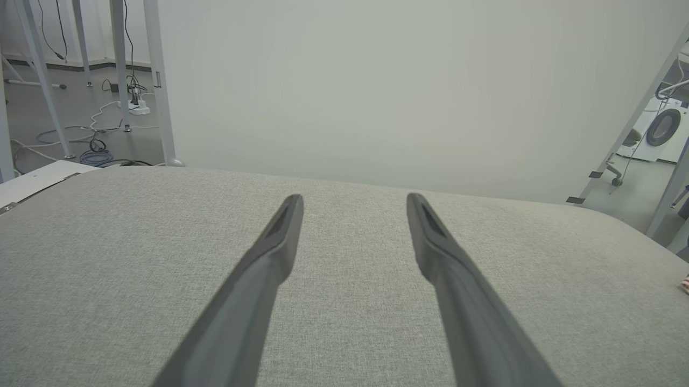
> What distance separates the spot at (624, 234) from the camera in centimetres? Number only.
47.6
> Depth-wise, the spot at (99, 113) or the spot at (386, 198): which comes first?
spot at (386, 198)
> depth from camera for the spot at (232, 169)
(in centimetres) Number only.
69.9
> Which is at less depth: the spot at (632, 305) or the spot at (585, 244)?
spot at (632, 305)
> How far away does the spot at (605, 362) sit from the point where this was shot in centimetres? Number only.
22.7
